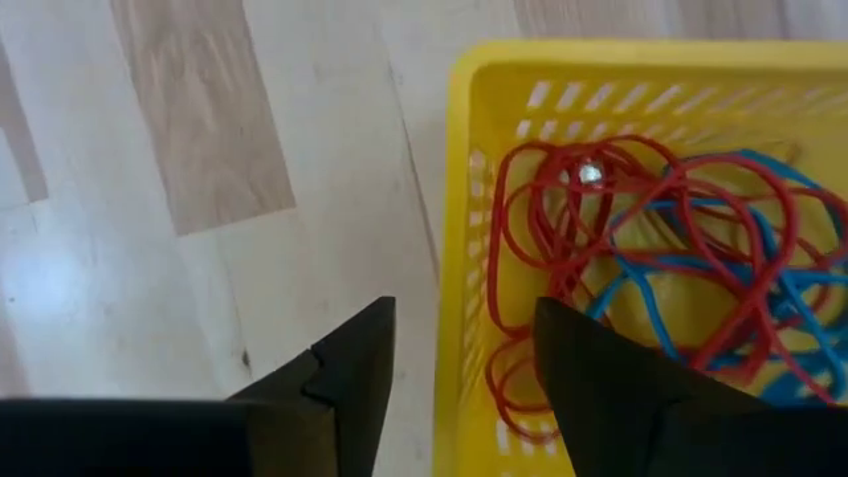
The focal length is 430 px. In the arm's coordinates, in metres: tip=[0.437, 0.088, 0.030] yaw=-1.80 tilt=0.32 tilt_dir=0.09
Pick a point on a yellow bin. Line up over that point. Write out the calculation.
Yellow bin: pixel (710, 97)
Spot straight below the gripper: (467, 314)
Error right in the image ~ 0.055 m
Error up in the image ~ 0.052 m
Image right, in the arm's axes = (cos(yaw), sin(yaw)) = (cos(-1.80), sin(-1.80)) = (-0.227, -0.974)
Image up, in the arm's axes = (-sin(yaw), cos(yaw)) = (0.974, -0.227)
Move = error right * image right + error up * image up = 0.055 * (-0.227, -0.974) + 0.052 * (0.974, -0.227) = (0.038, -0.065) m
New position = tip + move = (0.437, 0.088) + (0.038, -0.065) = (0.475, 0.023) m
Length of the move = sqrt(0.038**2 + (-0.065)**2) = 0.075 m
Lined up to begin with (within 0.02 m)? 0.075 >= 0.02, so no
